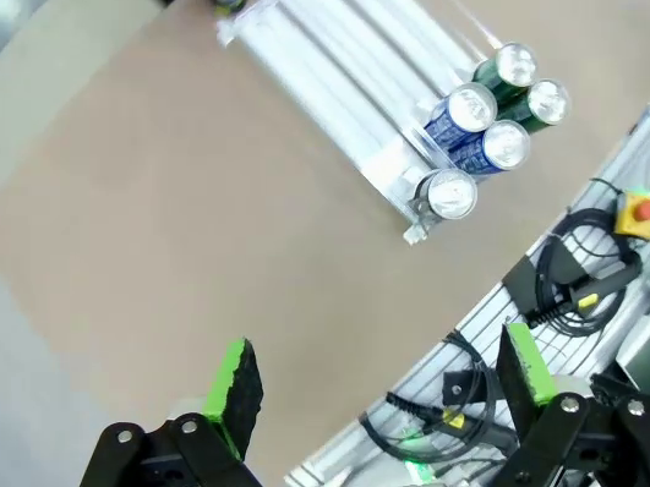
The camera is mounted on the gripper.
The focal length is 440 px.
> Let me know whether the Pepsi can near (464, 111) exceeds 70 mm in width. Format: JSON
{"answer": false}
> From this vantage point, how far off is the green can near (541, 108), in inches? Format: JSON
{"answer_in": 17.1}
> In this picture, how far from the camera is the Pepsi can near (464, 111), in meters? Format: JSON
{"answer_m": 0.430}
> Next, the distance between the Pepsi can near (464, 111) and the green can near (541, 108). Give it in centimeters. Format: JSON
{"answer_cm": 9.1}
